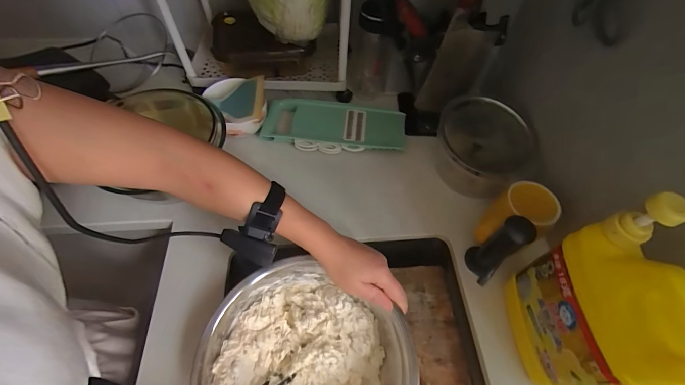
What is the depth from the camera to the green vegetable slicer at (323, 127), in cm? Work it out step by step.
Edge pixels: (265, 119), (405, 129)
True size across the view ≈ 26.6 cm
Apparent size = √((405 - 265)² + (129 - 119)²) = 140 px
Focal length ≈ 320 px
Distance = focal length × true size / apparent size = 320 × 26.6 / 140 = 60.8 cm
